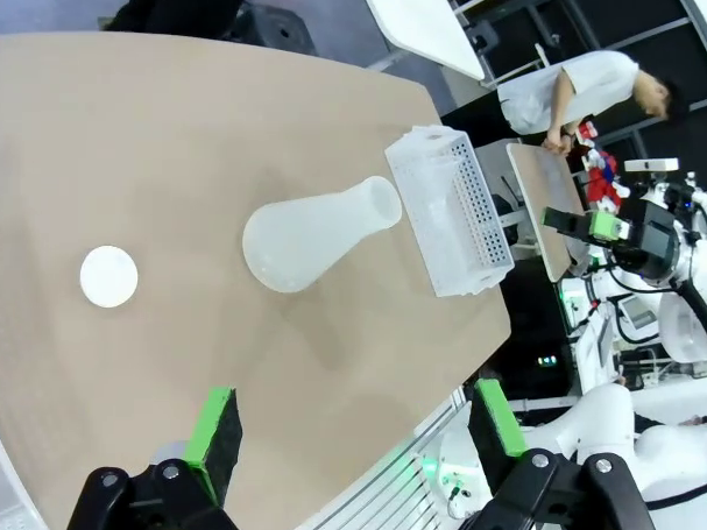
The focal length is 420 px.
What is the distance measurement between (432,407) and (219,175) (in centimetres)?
44.9

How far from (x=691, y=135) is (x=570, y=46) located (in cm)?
160.4

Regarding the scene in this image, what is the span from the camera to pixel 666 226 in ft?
1.277

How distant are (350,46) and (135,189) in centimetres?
249.0

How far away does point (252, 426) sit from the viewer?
396 mm

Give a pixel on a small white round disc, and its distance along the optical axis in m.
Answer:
(108, 277), 0.325 m

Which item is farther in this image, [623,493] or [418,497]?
[418,497]

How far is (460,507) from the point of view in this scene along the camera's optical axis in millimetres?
760

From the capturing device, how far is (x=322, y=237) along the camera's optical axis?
0.399 m

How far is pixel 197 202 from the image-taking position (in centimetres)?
41.8

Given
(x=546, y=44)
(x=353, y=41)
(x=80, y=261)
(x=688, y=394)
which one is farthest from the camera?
(x=546, y=44)

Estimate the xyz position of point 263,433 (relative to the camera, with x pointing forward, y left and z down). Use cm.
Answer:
(40.3, 9.3, 17.3)

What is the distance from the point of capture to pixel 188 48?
0.451m

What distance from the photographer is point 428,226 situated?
0.678 m

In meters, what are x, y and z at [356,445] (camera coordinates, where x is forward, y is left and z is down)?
(0.486, -0.004, 0.222)

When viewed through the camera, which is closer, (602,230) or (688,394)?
(602,230)

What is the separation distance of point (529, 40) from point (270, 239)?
4.798 metres

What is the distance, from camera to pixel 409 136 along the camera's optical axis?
0.660m
